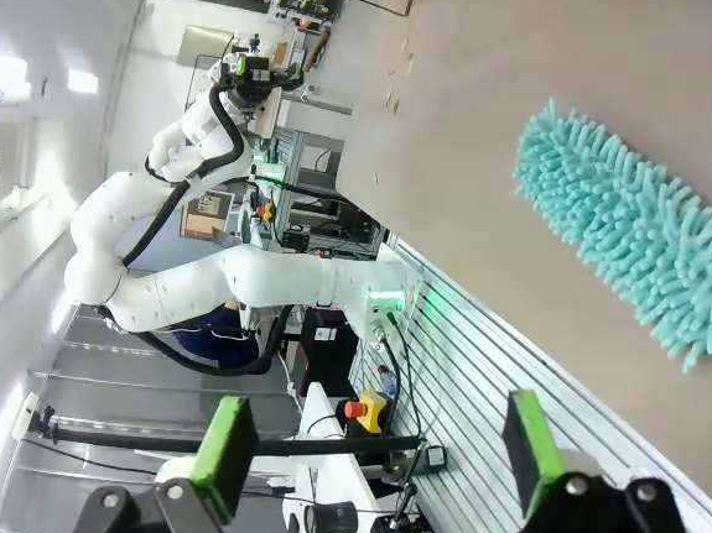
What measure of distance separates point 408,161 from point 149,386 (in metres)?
4.048

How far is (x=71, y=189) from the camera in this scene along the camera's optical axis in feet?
14.045

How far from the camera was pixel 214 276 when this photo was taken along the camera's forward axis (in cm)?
88.9

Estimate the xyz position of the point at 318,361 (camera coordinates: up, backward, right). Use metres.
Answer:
(-0.524, -2.420, -0.206)

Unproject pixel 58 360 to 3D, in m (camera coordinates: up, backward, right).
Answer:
(-0.940, -3.828, -3.066)

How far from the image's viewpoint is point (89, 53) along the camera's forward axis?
3.888 metres

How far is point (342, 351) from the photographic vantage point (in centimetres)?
244.6

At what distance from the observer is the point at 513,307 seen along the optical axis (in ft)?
1.616

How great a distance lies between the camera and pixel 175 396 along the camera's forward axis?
394.8 centimetres

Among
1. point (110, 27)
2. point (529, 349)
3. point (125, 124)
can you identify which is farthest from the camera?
point (125, 124)

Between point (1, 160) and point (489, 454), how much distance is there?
334.7 centimetres

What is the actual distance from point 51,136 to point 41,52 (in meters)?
0.944

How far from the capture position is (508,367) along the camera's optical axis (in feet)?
2.223

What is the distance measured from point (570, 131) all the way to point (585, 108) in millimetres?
67

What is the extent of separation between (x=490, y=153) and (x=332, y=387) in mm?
2102

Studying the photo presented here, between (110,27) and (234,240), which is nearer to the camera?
(234,240)

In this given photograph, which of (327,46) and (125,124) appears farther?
(125,124)

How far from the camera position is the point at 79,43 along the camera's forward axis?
11.422ft

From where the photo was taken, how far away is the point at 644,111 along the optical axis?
34.0cm

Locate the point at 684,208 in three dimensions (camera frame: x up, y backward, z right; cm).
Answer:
(4.6, -27.1, 24.6)

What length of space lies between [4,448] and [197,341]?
6.780 feet

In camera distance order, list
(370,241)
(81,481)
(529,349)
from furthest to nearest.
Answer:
(81,481)
(370,241)
(529,349)

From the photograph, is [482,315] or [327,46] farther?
[327,46]
